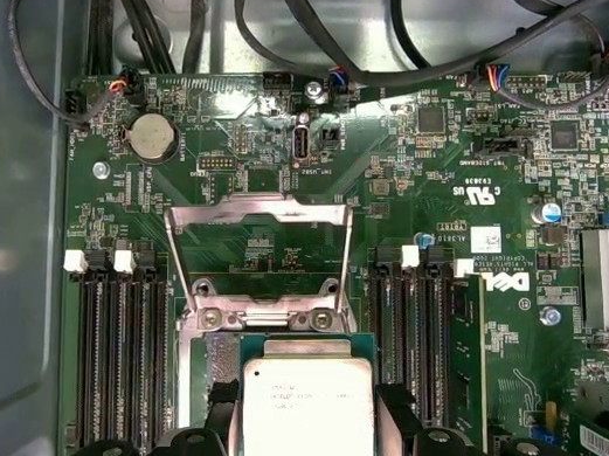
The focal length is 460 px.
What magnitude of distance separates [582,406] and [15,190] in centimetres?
22.6

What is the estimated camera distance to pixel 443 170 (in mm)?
205

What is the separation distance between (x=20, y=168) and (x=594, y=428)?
0.228 m

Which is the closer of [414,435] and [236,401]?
[414,435]

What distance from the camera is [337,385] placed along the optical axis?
0.475ft

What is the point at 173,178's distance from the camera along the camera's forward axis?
0.202 meters

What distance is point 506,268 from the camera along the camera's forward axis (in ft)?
0.666

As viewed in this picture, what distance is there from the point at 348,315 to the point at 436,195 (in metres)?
0.064

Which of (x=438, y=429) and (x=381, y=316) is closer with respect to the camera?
(x=438, y=429)

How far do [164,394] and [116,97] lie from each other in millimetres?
132

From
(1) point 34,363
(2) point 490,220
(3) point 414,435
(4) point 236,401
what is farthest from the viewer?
(2) point 490,220

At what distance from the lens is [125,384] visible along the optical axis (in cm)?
19.4

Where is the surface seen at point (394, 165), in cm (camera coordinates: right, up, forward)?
(3.9, 2.7, 20.5)

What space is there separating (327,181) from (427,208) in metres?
0.045

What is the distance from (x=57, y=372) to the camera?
19.4 centimetres

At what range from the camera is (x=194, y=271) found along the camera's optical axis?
0.653 ft

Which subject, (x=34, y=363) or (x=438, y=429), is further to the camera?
(x=34, y=363)

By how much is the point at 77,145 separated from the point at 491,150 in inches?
7.07

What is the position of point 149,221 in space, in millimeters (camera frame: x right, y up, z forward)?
(-68, 3, 200)

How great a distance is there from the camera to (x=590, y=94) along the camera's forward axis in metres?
0.203

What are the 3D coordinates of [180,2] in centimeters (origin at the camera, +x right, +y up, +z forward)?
(-6.2, 11.2, 22.4)

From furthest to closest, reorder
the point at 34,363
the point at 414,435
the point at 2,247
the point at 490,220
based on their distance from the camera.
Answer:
1. the point at 490,220
2. the point at 34,363
3. the point at 2,247
4. the point at 414,435

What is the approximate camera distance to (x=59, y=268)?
19.6 cm
